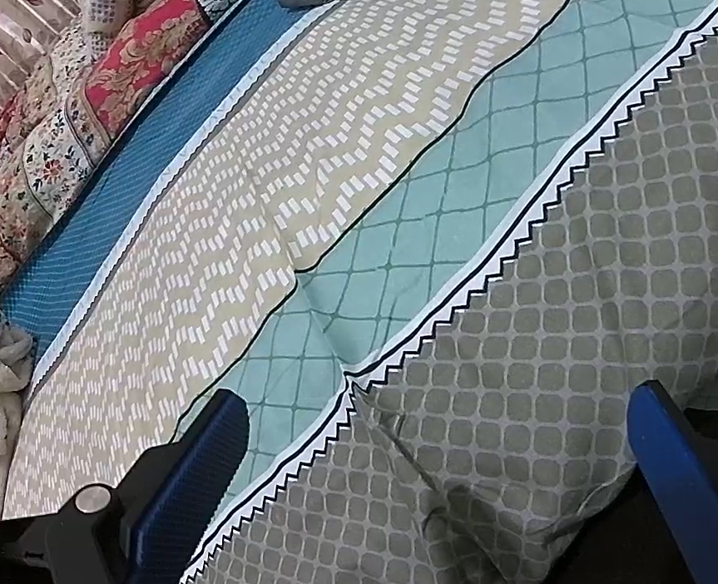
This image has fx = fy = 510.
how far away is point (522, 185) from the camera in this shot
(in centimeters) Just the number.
21.7
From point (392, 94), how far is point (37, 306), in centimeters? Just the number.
68.7
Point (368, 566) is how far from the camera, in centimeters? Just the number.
19.6
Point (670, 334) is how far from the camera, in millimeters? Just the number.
157
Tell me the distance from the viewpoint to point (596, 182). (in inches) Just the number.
7.5
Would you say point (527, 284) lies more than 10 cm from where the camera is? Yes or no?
Yes.
